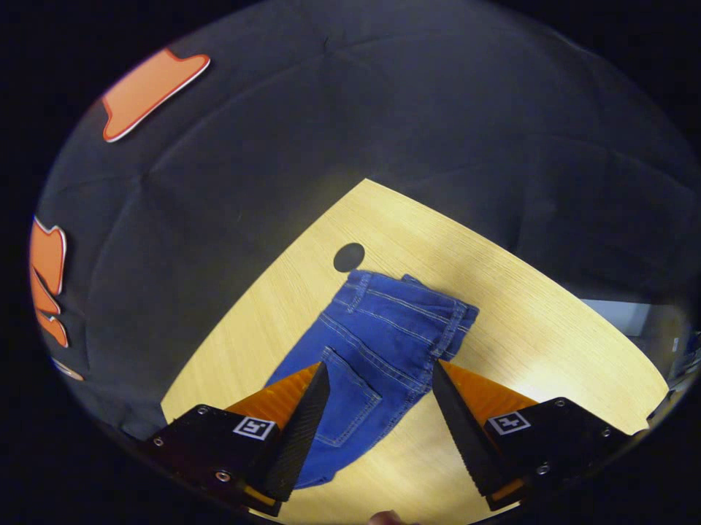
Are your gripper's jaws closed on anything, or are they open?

The jaws are open, with nothing clamped between them.

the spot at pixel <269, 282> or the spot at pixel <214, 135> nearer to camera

the spot at pixel <214, 135>

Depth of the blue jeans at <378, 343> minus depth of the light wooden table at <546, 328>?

approximately 0.076 meters

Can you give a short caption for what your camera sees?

A robot gripper reaches over folded blue jeans on a light wooden table, with dark fabric behind.

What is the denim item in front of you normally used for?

It is clothing, normally worn on the legs and lower body.

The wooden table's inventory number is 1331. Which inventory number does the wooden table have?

The wooden table's inventory number is 1331.

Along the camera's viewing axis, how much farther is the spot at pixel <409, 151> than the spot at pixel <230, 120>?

approximately 0.123 meters

